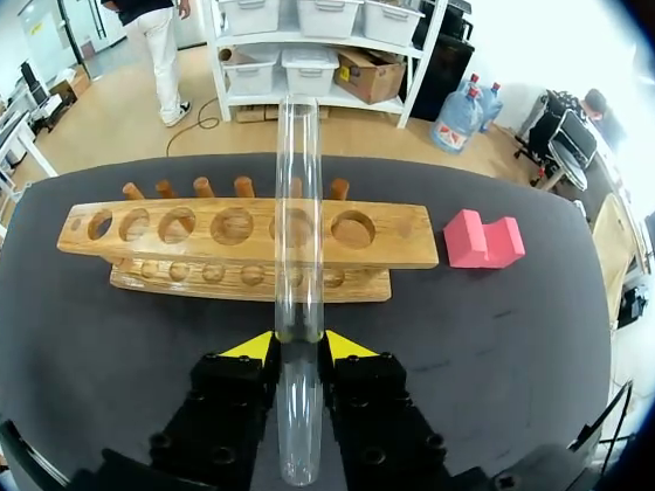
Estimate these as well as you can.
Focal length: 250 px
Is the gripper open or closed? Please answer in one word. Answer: Closed
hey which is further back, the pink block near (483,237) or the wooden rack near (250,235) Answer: The pink block.
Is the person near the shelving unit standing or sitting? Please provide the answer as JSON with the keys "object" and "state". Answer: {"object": "person near the shelving unit", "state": "standing"}
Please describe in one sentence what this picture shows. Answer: A black gripper with yellow fingertips holds a clear tube over a dark table bearing a wooden rack and a pink block, with shelves, water bottles and people in the background.
